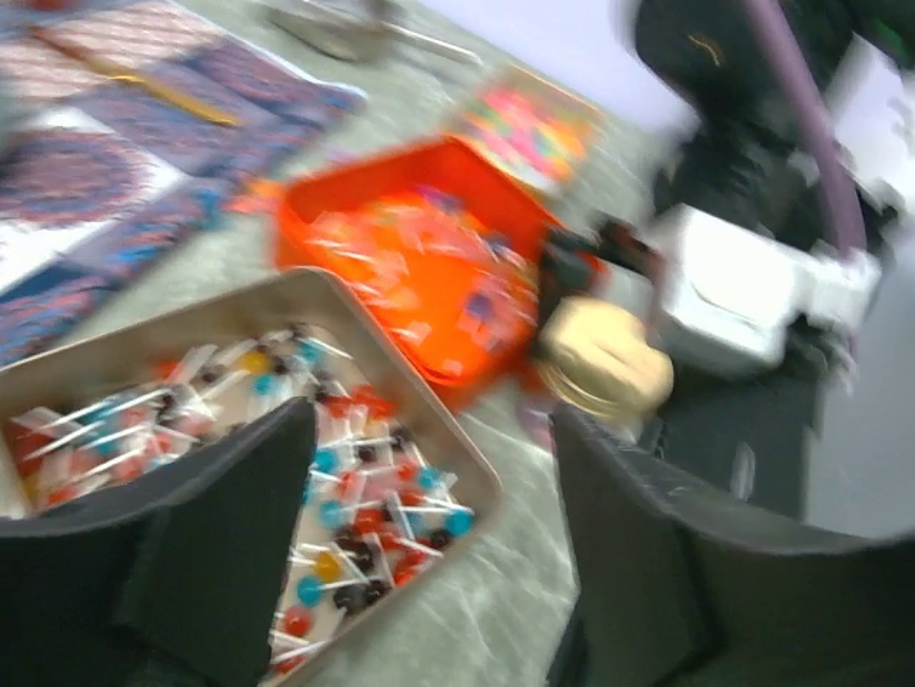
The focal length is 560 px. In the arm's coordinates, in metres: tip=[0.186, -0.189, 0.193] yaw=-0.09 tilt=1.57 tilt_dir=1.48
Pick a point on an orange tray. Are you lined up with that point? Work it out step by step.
Orange tray: at (449, 357)
Spot straight below the gripper: (349, 593)
Error right in the image ≈ 0.048 m
Error up in the image ≈ 0.160 m
Image right, in the arm's axes = (cos(yaw), sin(yaw)) = (cos(-0.09), sin(-0.09)) = (0.996, -0.090)
Image up, in the arm's axes = (-sin(yaw), cos(yaw)) = (0.090, 0.996)
Move = error right × image right + error up × image up = 0.048 × (0.996, -0.090) + 0.160 × (0.090, 0.996) = (0.062, 0.155) m
Goal = tip + move = (0.186, -0.189) + (0.062, 0.155) = (0.248, -0.034) m
Distance to move = √(0.062² + 0.155²) = 0.167 m
Lined up (within 0.02 m)? 0.167 ≥ 0.02, so no
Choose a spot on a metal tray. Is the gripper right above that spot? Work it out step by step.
Metal tray: at (83, 371)
Spot straight below the gripper: (349, 593)
Error right in the image ≈ -0.149 m
Error up in the image ≈ 0.085 m
Image right, in the arm's axes = (cos(yaw), sin(yaw)) = (cos(-0.09), sin(-0.09)) = (0.996, -0.090)
Image up, in the arm's axes = (-sin(yaw), cos(yaw)) = (0.090, 0.996)
Move = error right × image right + error up × image up = -0.149 × (0.996, -0.090) + 0.085 × (0.090, 0.996) = (-0.141, 0.098) m
Goal = tip + move = (0.186, -0.189) + (-0.141, 0.098) = (0.045, -0.091) m
Distance to move = √((-0.141)² + 0.098²) = 0.172 m
Lined up (within 0.02 m)? 0.172 ≥ 0.02, so no
